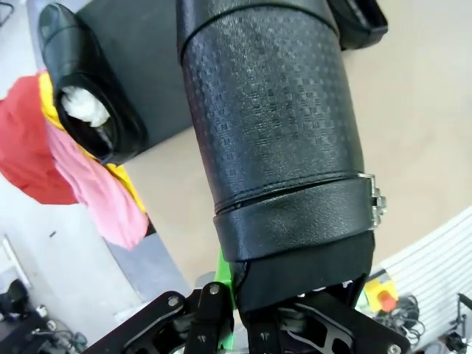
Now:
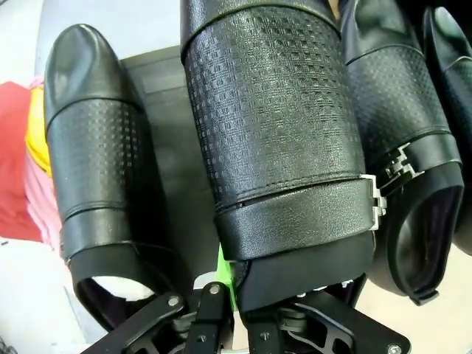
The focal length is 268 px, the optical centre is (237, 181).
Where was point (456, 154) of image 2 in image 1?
out of view
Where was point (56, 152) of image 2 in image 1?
[48, 58]
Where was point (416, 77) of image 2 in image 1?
out of view
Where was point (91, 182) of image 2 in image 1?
[62, 58]
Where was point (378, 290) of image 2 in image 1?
hidden
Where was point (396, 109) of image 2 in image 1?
out of view
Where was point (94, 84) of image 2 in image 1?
[61, 24]
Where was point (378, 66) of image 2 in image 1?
out of view
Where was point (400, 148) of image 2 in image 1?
out of view
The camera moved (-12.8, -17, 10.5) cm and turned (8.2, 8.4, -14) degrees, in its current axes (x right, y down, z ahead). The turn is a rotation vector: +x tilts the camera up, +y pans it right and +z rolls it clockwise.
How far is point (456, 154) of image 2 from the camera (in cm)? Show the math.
Match in image 1: out of view, so can't triangulate
Estimated depth ≈ 14.3 cm
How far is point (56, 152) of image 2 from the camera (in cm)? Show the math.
Match in image 1: (48, 58)
Lens distortion: too large to triangulate
Estimated depth ≈ 15.1 cm
